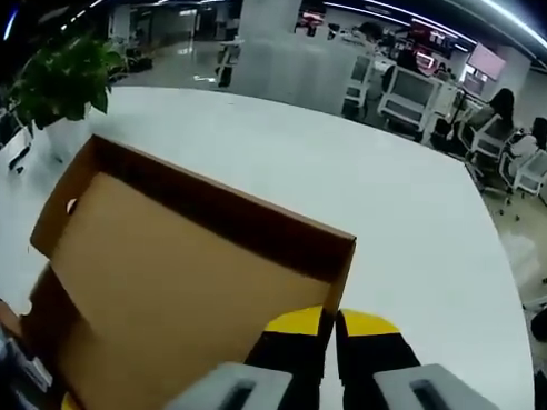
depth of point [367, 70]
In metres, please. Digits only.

1.90

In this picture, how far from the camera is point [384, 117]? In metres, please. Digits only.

2.22

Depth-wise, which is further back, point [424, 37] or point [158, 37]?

point [158, 37]

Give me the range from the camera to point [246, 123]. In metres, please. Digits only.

0.61

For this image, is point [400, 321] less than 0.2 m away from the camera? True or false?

False

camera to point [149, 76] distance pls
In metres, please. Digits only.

3.46

